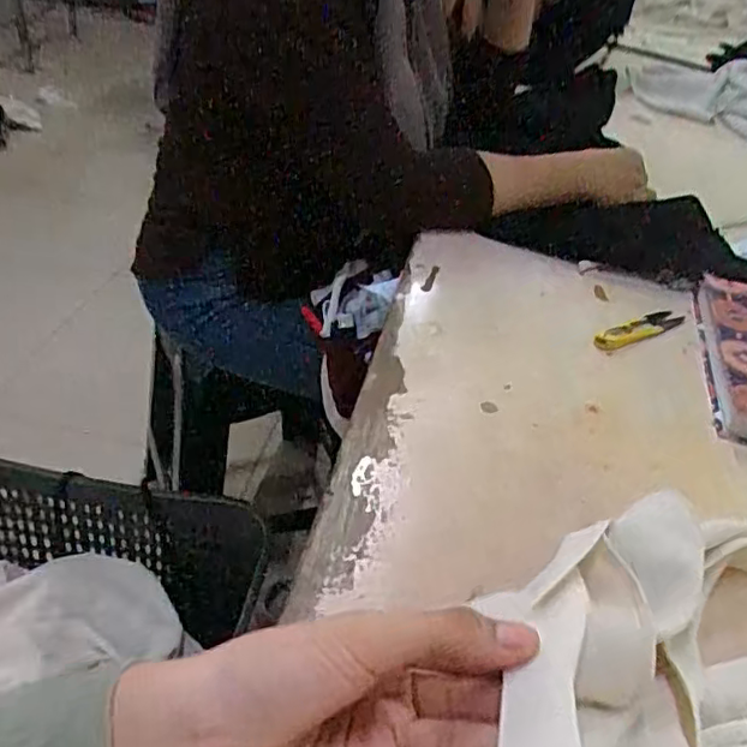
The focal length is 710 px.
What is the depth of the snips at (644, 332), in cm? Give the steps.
Edge pixels: (595, 346), (684, 315)
Actual size ≈ 7.8 cm
Size in the image = √((684 − 595)² + (346 − 315)²) = 94 px
Depth = focal length × actual size ÷ size in the image = 710 × 7.8 ÷ 94 = 58.9 cm
